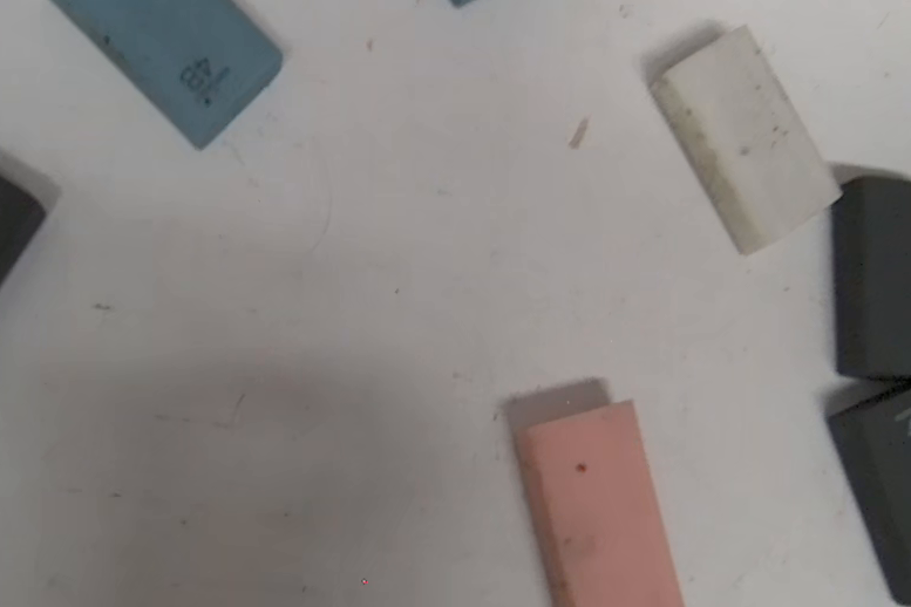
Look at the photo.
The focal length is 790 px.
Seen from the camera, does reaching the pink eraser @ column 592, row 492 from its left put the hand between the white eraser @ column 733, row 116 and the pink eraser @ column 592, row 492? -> No.
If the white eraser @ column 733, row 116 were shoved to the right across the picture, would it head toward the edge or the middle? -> The edge.
